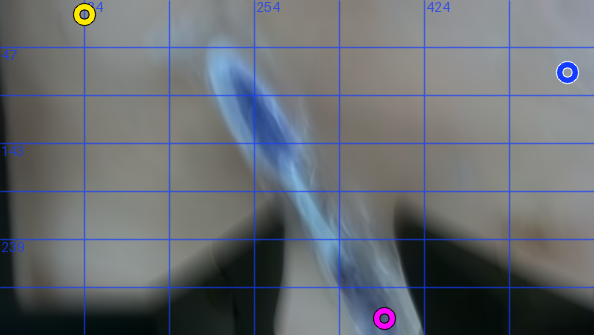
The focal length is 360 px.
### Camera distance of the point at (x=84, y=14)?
9.2 cm.

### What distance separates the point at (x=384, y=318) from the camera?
11.8 cm.

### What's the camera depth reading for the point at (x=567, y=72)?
8.6 cm.

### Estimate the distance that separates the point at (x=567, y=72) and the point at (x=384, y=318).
8.8 cm.

